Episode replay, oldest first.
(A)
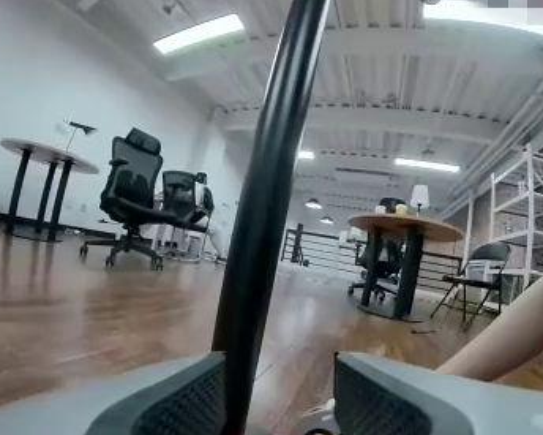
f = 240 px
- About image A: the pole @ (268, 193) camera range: 0.21 m
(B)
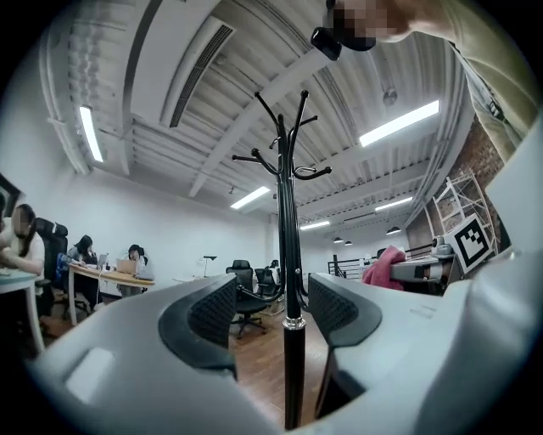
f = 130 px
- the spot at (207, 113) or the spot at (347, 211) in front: the spot at (207, 113)
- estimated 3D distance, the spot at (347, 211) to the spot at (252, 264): 4.19 m
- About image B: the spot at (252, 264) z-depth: 3.87 m
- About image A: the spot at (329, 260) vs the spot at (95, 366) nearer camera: the spot at (95, 366)
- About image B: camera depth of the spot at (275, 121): 0.43 m
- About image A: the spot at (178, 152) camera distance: 4.05 m
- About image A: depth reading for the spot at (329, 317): 1.33 m
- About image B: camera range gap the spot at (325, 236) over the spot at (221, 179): 2.28 m
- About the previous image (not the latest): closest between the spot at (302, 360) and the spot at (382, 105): the spot at (302, 360)
